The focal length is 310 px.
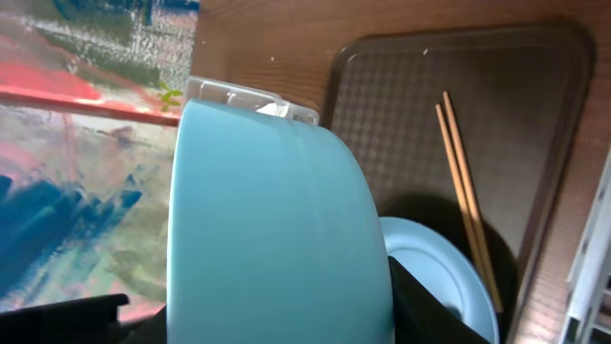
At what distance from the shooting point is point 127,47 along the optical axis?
758 mm

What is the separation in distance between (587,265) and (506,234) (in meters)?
0.116

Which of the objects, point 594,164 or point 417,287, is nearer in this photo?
point 417,287

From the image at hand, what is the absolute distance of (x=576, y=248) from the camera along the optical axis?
27.3cm

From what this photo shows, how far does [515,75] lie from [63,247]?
978 mm

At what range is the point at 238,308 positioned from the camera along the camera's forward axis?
0.208 ft

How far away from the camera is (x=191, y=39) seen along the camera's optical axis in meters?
0.850

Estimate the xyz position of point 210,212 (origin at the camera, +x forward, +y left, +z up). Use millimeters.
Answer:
(68, 20, -9)

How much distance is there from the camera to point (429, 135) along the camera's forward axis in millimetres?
371

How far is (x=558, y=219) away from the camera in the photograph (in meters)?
0.282

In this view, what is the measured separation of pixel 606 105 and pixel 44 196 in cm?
98.6

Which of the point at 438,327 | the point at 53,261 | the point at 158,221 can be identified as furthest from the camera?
the point at 158,221

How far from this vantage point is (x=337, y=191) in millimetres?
84

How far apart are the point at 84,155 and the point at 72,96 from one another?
0.140 metres

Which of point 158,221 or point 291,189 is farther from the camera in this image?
point 158,221

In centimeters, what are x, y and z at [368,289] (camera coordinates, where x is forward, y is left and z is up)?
(7.6, -1.6, -2.9)

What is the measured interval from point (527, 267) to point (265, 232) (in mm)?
330

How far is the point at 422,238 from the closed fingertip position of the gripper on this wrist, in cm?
29.2

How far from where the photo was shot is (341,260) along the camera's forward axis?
0.246 ft

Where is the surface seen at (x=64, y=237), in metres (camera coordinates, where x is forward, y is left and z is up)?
(0.765, 0.594, -0.167)

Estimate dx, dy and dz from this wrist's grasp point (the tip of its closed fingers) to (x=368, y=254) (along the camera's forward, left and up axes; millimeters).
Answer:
(-16, -17, 13)

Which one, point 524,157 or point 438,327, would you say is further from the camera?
point 524,157

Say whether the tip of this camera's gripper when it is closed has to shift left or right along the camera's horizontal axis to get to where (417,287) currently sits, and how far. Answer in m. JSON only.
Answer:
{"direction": "right", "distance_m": 0.029}

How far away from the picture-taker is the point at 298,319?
6.7 cm

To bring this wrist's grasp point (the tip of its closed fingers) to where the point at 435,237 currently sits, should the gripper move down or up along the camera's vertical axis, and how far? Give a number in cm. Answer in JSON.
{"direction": "down", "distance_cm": 3.5}

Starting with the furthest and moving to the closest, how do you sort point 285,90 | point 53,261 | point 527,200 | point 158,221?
1. point 158,221
2. point 53,261
3. point 285,90
4. point 527,200
